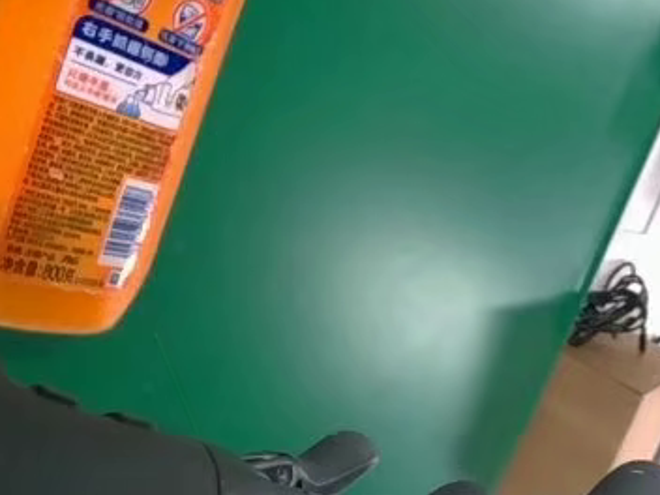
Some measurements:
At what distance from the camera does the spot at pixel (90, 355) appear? 40.5 centimeters
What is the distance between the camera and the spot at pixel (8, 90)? 25.5 centimeters
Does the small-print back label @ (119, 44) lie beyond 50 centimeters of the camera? No
